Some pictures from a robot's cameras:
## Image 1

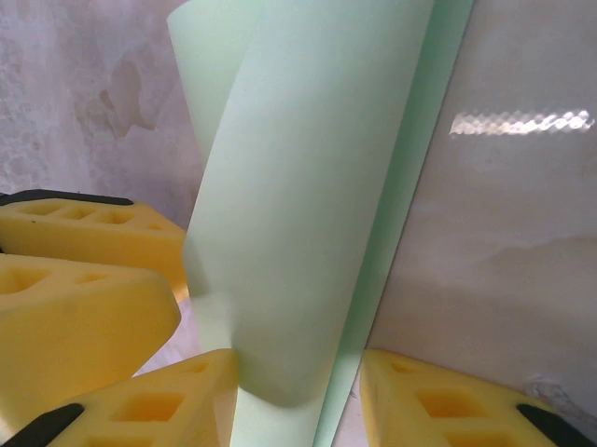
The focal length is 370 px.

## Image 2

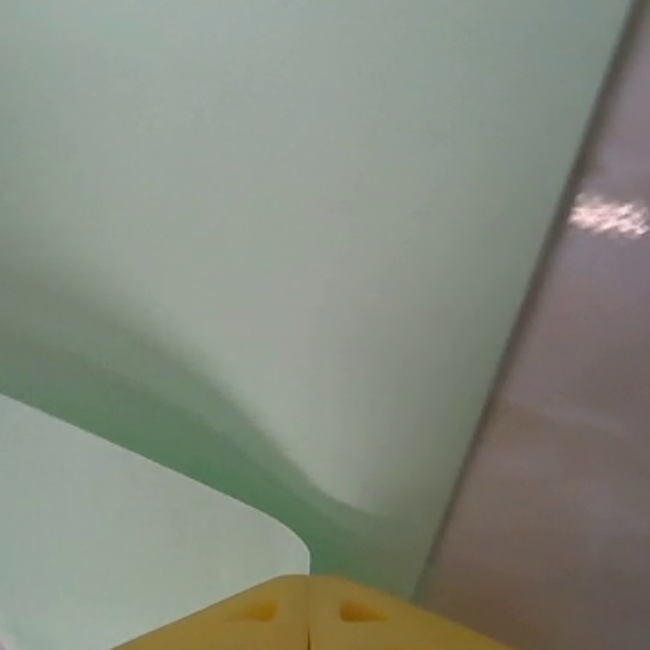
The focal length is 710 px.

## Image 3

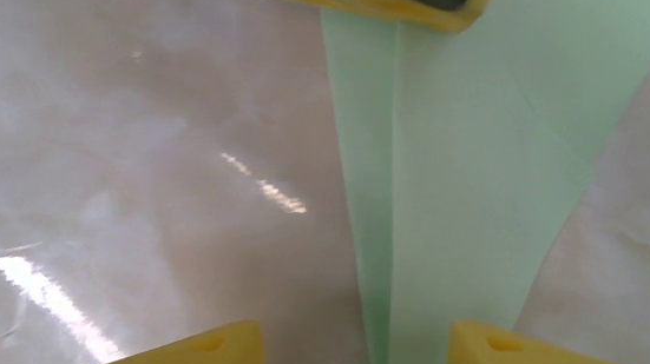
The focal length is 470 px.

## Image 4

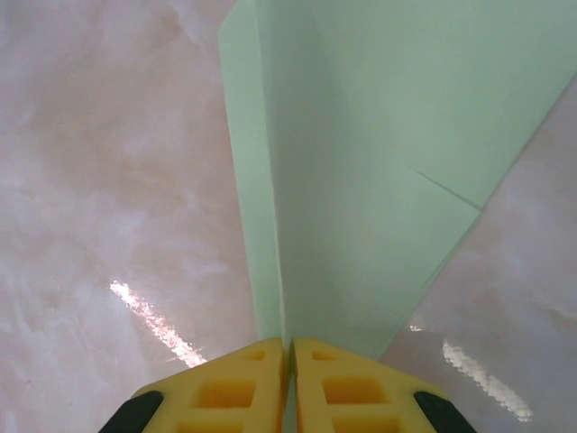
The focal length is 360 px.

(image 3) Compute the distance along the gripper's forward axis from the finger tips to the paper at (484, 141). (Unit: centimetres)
About 4.4 centimeters.

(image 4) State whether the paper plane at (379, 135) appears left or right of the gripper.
Looks like right.

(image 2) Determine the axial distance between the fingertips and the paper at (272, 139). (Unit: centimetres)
3.6 centimeters.

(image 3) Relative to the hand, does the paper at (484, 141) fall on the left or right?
Right, I think.

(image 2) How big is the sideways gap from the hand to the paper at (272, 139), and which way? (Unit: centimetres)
Looks like 0.6 centimeters to the left.

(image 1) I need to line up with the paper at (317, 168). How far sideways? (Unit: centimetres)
I'd say 0.3 centimeters to the right.

